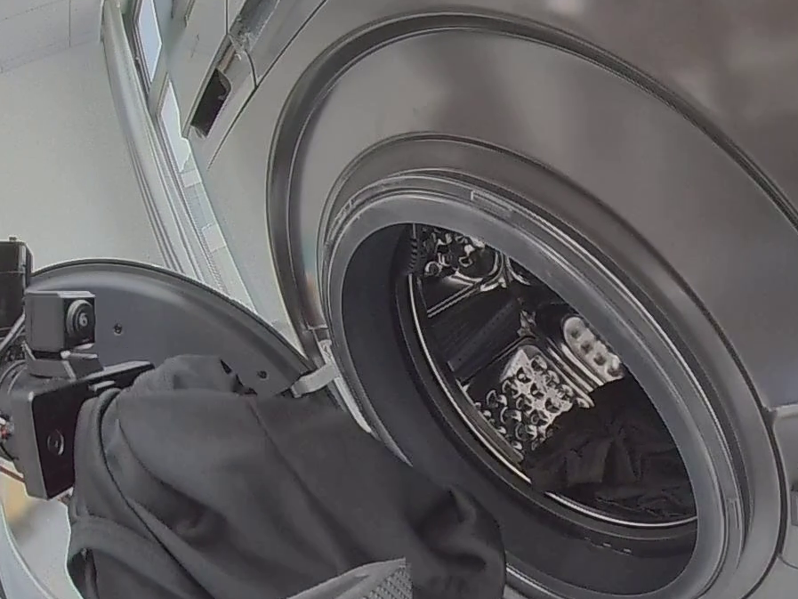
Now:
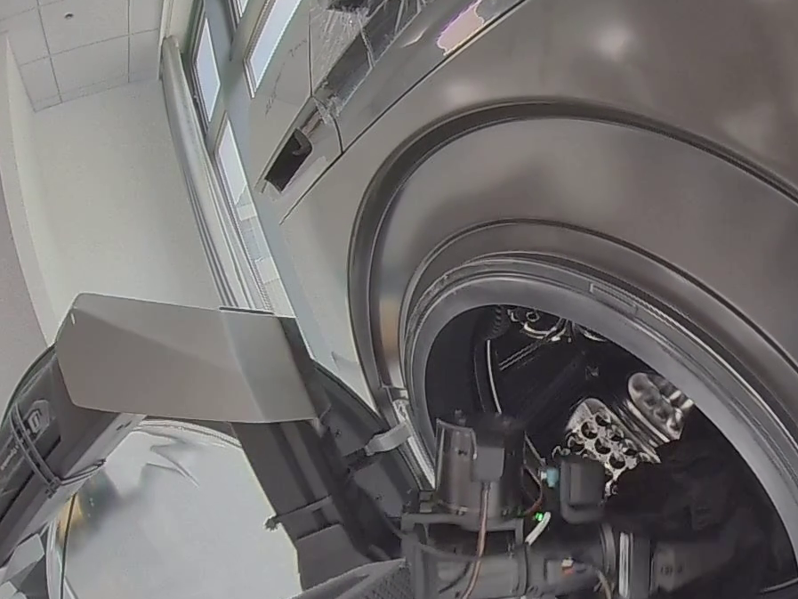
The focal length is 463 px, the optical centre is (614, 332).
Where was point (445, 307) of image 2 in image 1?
[353, 232]
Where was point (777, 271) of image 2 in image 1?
[646, 169]
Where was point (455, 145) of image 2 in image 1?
[357, 67]
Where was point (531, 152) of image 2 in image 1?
[421, 68]
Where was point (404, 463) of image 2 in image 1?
[331, 403]
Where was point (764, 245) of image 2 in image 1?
[632, 143]
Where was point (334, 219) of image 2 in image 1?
[252, 156]
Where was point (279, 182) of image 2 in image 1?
[204, 126]
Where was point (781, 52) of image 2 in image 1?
out of view
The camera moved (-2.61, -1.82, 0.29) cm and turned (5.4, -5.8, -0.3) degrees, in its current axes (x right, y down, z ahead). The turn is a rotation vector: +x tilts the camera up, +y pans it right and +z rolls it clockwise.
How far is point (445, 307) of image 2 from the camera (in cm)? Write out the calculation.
In image 1: (353, 232)
Lens distortion: too large to triangulate
Estimated depth ~ 25.4 cm
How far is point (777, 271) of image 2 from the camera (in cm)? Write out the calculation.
In image 1: (646, 169)
Lens distortion: small
With the camera's turn undone = (646, 169) rotated by (-5.4, 5.8, 0.3) degrees = (693, 215)
Parallax in x = 693 - 777 = -84 px
Pixels from centre = 693 - 614 = 79 px
Depth = (focal length * move right - pixels from centre * move ahead) / parallax = (463 * (-2.61) - 79 * 0.29) / (-84) = (-1208.43 - 22.91) / (-84) = -1231.34 / (-84) = 14.7 cm
